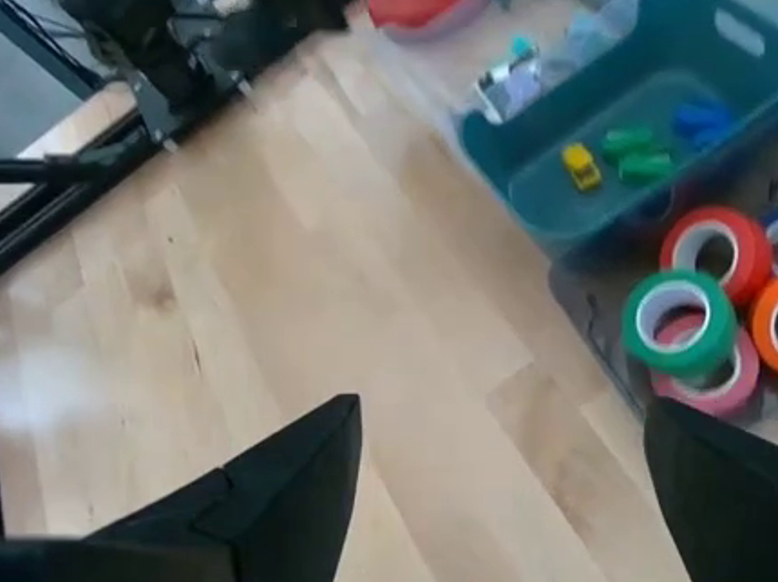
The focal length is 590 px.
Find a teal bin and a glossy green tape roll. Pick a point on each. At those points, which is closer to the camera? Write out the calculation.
Teal bin: at (702, 53), depth ≈ 43.5 cm
Glossy green tape roll: at (675, 290), depth ≈ 34.9 cm
Comparison: 34.9 < 43.5
Answer: glossy green tape roll
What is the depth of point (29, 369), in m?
0.603
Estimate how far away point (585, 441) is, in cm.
38.6
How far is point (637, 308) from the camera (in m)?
0.354
